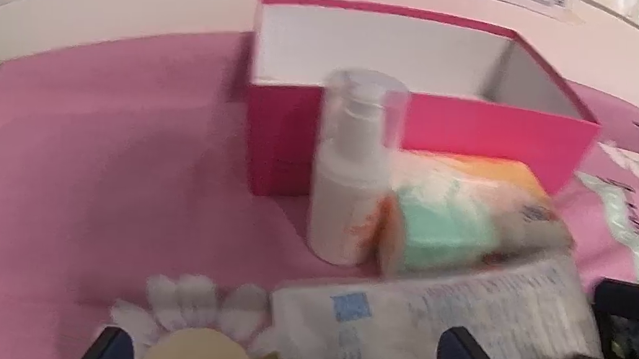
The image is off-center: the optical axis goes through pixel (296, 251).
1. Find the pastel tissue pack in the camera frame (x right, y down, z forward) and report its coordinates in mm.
102, -6, 195
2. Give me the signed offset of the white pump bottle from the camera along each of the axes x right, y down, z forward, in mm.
37, -21, 194
